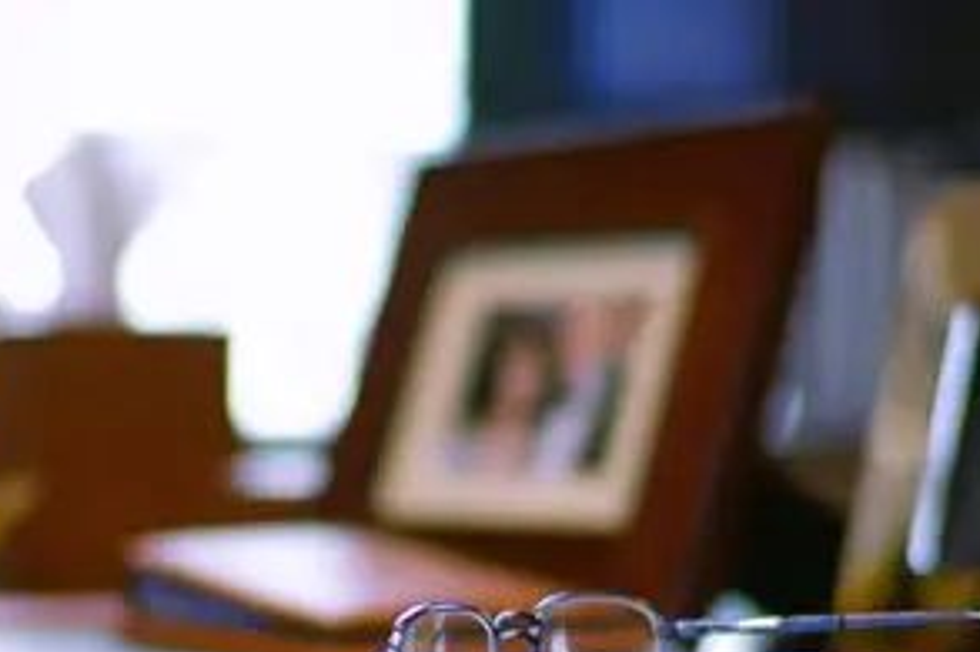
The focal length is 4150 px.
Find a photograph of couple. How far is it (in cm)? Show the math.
Location: (536, 386)
Edge pixels: (416, 526), (670, 235)
Apparent size = sqrt((670 - 416)**2 + (526 - 235)**2) = 386 px
True size ~ 16.1 cm
Distance from the camera = focal length * true size / apparent size = 4150 * 16.1 / 386 = 173.1 cm
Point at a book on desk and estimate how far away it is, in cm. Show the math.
Location: (299, 590)
Edge pixels: (128, 596), (556, 583)
Apparent size = sqrt((556 - 128)**2 + (596 - 583)**2) = 428 px
True size ~ 16.9 cm
Distance from the camera = focal length * true size / apparent size = 4150 * 16.9 / 428 = 163.9 cm
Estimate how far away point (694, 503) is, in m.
1.63
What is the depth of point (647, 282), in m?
1.69
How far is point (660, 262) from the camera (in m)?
1.69
